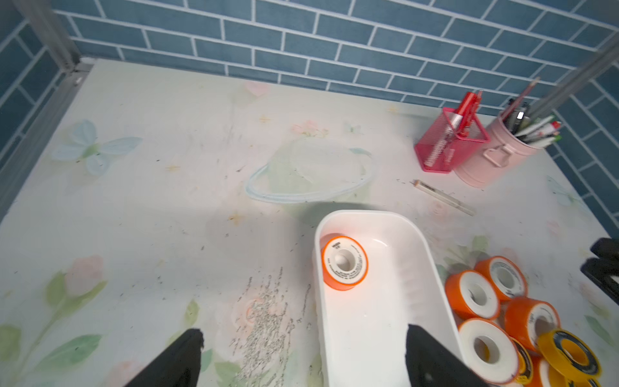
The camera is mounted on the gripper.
1. Is the separation between the orange-flanged sealing tape spool at (499, 270) and the tool tip below 30 inches?
(A) No
(B) Yes
(B) Yes
2. By how much should the gripper move forward to bring its tips level with the orange-flanged white sealing-tape spool at (345, 257)?
(A) 7.8 inches
(B) 2.3 inches
(C) 4.3 inches
(A) 7.8 inches
3. lateral offset of the orange-flanged white sealing-tape spool at (345, 257) from the gripper fingers?
(A) right 2.5 inches
(B) left 2.5 inches
(A) right 2.5 inches
